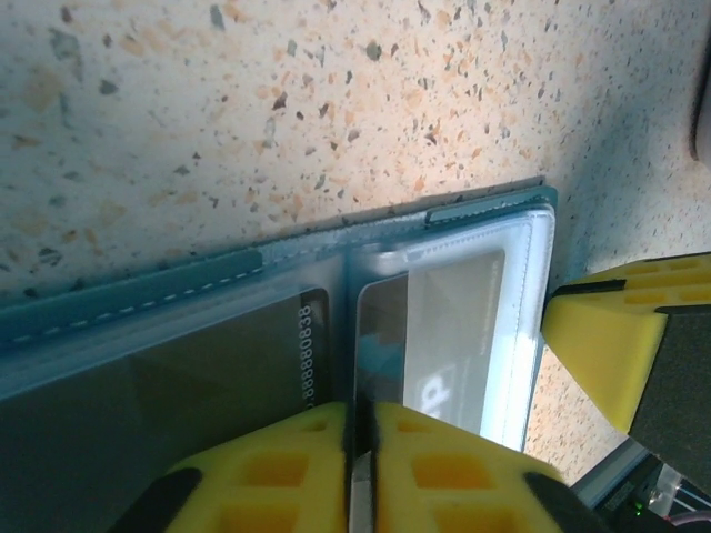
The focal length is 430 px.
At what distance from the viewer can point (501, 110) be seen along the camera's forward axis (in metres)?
0.112

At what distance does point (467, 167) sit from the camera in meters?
0.110

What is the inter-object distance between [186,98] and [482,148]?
7.6 centimetres

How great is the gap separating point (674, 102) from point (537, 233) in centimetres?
12.3

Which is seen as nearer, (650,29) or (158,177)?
(158,177)

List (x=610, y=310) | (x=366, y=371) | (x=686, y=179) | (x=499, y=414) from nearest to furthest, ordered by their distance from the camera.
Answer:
(x=366, y=371) < (x=610, y=310) < (x=499, y=414) < (x=686, y=179)

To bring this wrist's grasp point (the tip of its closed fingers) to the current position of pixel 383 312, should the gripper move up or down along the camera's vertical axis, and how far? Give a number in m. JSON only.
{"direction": "up", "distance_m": 0.024}

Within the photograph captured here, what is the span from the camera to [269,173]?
7.6 centimetres

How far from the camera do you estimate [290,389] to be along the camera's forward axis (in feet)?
0.273

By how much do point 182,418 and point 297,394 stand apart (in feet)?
0.072

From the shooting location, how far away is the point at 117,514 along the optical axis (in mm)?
68

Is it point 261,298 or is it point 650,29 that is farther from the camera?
point 650,29

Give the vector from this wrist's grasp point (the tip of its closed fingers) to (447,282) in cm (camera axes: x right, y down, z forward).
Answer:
(2.1, -3.0, 1.2)

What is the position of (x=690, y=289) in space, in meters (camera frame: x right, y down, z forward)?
(0.092, 0.006, 0.118)

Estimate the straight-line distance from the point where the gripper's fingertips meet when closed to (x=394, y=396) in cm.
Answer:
1.2

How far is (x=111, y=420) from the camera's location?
0.209 feet

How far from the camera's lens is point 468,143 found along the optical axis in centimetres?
10.8

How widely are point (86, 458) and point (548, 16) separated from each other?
0.141 meters

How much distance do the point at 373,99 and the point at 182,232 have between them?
4.5cm

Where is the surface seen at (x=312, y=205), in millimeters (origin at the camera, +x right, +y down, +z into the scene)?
(-8, -12, 84)

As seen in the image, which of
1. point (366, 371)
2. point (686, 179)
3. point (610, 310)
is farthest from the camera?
point (686, 179)

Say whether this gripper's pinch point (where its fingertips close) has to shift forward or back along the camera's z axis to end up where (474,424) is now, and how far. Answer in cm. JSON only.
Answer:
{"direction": "forward", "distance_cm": 4.1}

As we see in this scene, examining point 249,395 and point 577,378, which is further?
point 577,378

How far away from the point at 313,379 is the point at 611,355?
0.277 feet

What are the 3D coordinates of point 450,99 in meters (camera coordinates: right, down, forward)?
(0.022, -0.038, 0.099)

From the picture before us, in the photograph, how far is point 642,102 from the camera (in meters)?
0.166

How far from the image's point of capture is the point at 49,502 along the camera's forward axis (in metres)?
0.061
